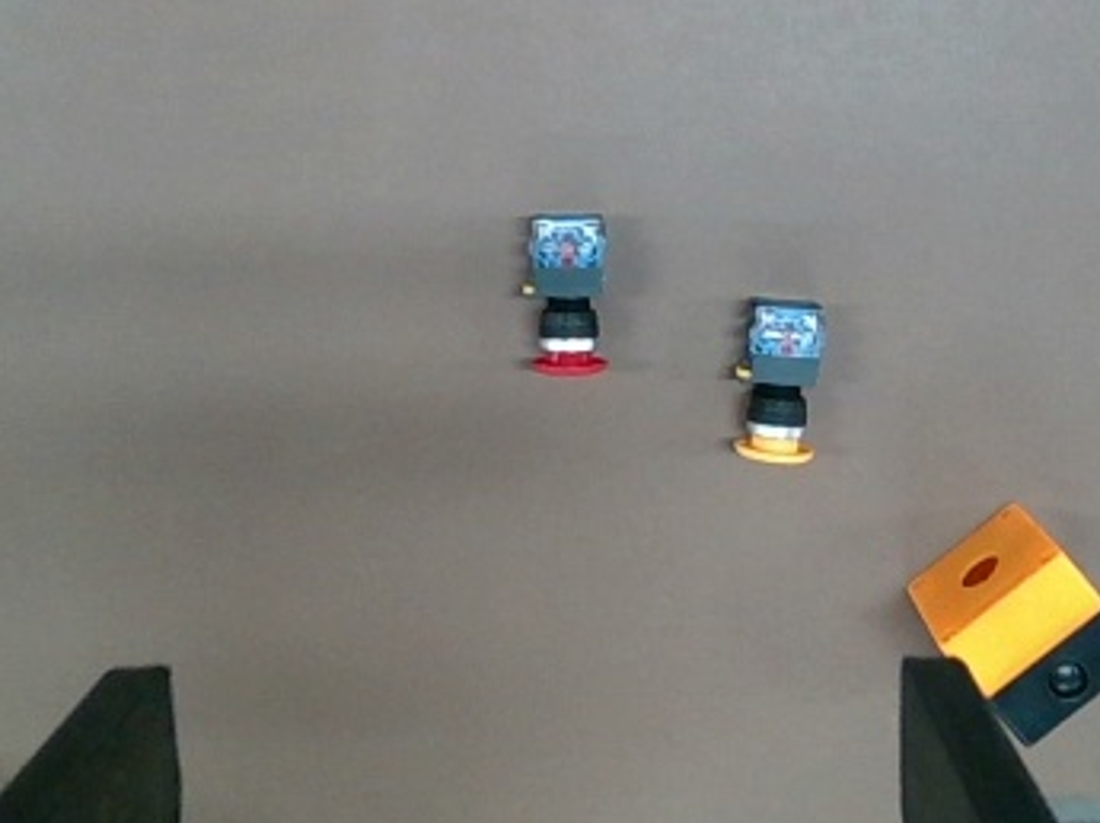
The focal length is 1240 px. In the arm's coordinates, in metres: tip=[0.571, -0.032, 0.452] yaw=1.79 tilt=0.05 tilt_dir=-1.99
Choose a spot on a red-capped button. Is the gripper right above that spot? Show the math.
Red-capped button: at (569, 301)
Spot straight below the gripper: (624, 274)
Offset right in the picture ~ -0.027 m
Offset up in the picture ~ -0.010 m
Picture right, in the arm's axes = (cos(yaw), sin(yaw)) = (cos(1.79), sin(1.79)) = (-0.217, 0.976)
Picture up, in the arm's axes = (-sin(yaw), cos(yaw)) = (-0.976, -0.217)
Move = offset right * picture right + offset up * picture up = -0.027 * (-0.217, 0.976) + (-0.010) * (-0.976, -0.217) = (0.016, -0.024) m
New position = tip + move = (0.571, -0.032) + (0.016, -0.024) = (0.587, -0.056) m
Length of the move = sqrt(0.016**2 + (-0.024)**2) = 0.029 m
Lined up (within 0.02 m)? 0.029 >= 0.02, so no
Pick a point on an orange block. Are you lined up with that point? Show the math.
Orange block: at (1018, 610)
Spot straight below the gripper: (624, 274)
Offset right in the picture ~ 0.177 m
Offset up in the picture ~ -0.147 m
Picture right, in the arm's axes = (cos(yaw), sin(yaw)) = (cos(1.79), sin(1.79)) = (-0.217, 0.976)
Picture up, in the arm's axes = (-sin(yaw), cos(yaw)) = (-0.976, -0.217)
Move = offset right * picture right + offset up * picture up = 0.177 * (-0.217, 0.976) + (-0.147) * (-0.976, -0.217) = (0.105, 0.205) m
New position = tip + move = (0.571, -0.032) + (0.105, 0.205) = (0.676, 0.173) m
Length of the move = sqrt(0.105**2 + 0.205**2) = 0.230 m
Lined up (within 0.02 m)? 0.230 >= 0.02, so no
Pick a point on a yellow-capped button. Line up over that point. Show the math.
Yellow-capped button: at (782, 384)
Spot straight below the gripper: (624, 274)
Offset right in the picture ~ 0.076 m
Offset up in the picture ~ -0.053 m
Picture right, in the arm's axes = (cos(yaw), sin(yaw)) = (cos(1.79), sin(1.79)) = (-0.217, 0.976)
Picture up, in the arm's axes = (-sin(yaw), cos(yaw)) = (-0.976, -0.217)
Move = offset right * picture right + offset up * picture up = 0.076 * (-0.217, 0.976) + (-0.053) * (-0.976, -0.217) = (0.035, 0.086) m
New position = tip + move = (0.571, -0.032) + (0.035, 0.086) = (0.606, 0.054) m
Length of the move = sqrt(0.035**2 + 0.086**2) = 0.093 m
Lined up already (within 0.02 m)? 0.093 >= 0.02, so no
